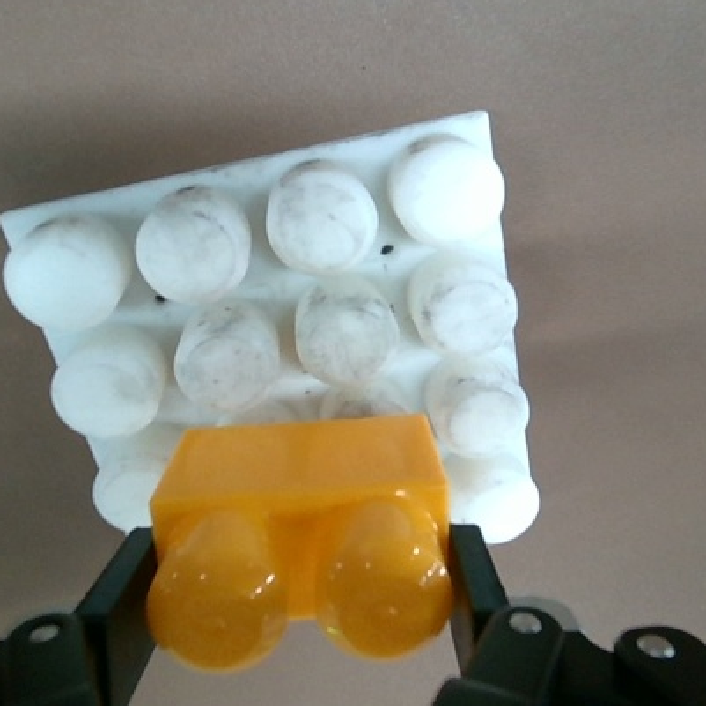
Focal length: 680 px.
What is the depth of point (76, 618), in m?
0.12
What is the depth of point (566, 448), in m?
0.22
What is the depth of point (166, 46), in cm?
16.4
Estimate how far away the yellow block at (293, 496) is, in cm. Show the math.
Actual size ≈ 4.1 cm
Endpoints: (288, 424), (302, 616)
Size in pixels = √((302 − 288)² + (616 − 424)²) = 193 px
Depth = focal length × actual size ÷ size in pixels = 680 × 4.1 ÷ 193 = 14.4 cm
